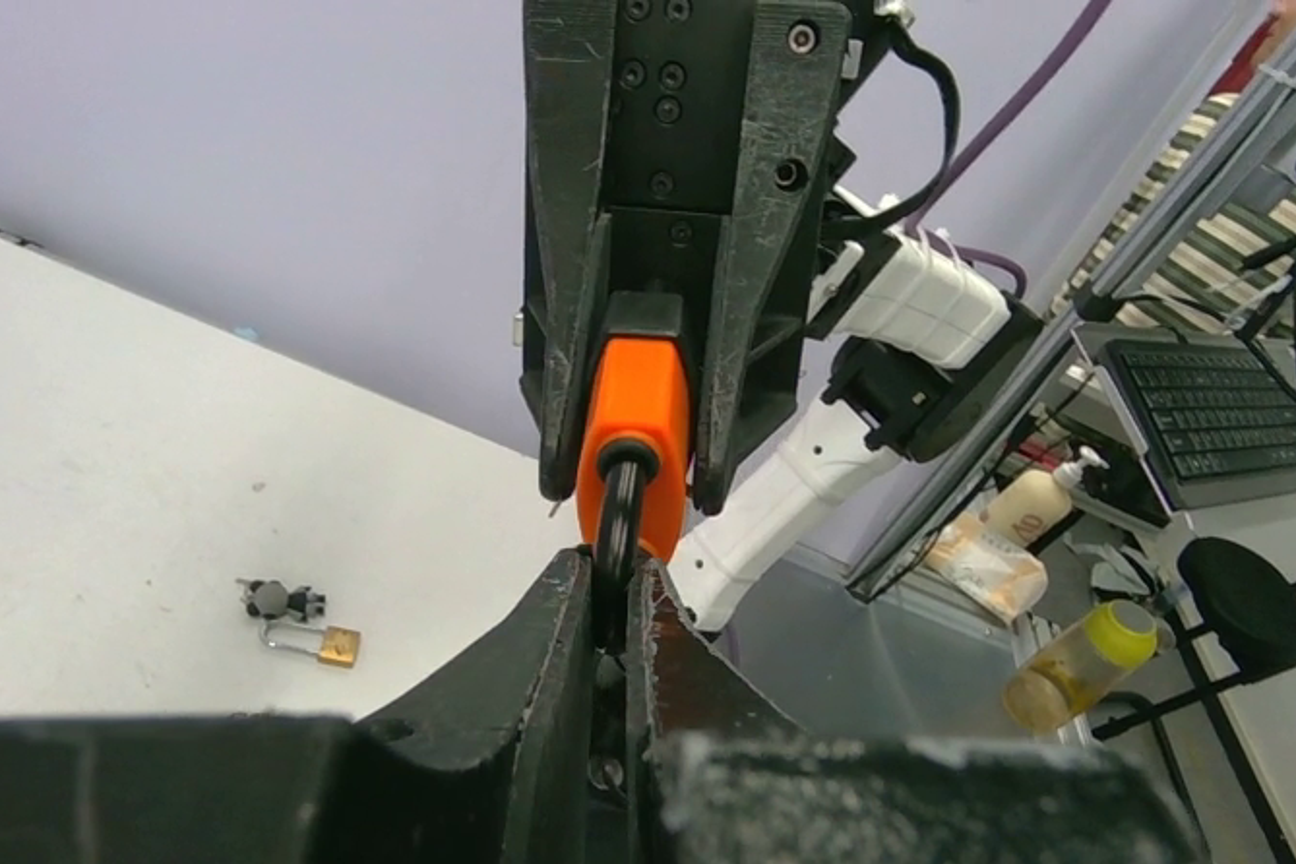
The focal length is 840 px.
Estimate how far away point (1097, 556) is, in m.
2.713
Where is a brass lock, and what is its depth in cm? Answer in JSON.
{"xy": [341, 640], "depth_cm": 65.9}
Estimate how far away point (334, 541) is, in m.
0.736
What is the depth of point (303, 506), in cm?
74.9
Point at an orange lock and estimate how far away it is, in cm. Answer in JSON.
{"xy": [638, 398], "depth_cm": 15.5}
